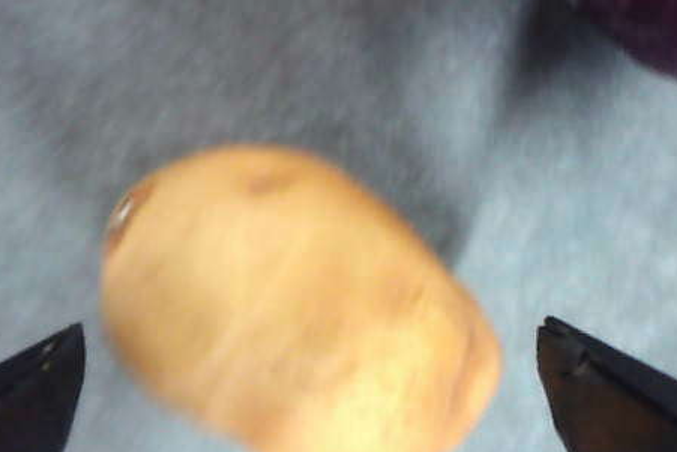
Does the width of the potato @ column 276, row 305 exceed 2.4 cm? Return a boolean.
True
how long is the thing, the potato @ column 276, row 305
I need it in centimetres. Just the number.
9.0
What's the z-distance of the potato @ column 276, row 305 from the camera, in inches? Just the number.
4.7
